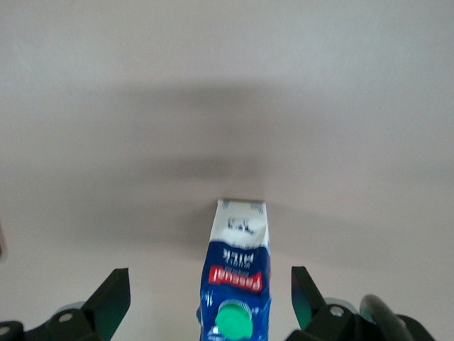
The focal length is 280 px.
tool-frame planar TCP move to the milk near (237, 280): 0.020 metres to the right; 0.062 metres down
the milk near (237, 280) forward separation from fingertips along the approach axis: 0.104 metres
